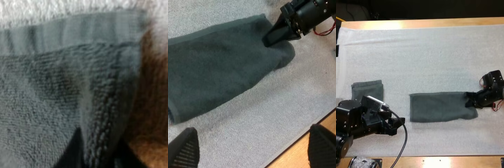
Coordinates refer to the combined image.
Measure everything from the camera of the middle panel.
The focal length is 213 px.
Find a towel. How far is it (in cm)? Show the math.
Pixel: (213, 69)
Opposite edges: (201, 30), (235, 96)
Size in pixels = √((235 - 201)² + (96 - 30)²) = 74 px
Physical size ≈ 14.0 cm
Distance = focal length · physical size / size in pixels = 213 · 14.0 / 74 = 40.3 cm
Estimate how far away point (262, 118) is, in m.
0.409
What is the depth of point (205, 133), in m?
0.348
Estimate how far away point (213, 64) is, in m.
0.391
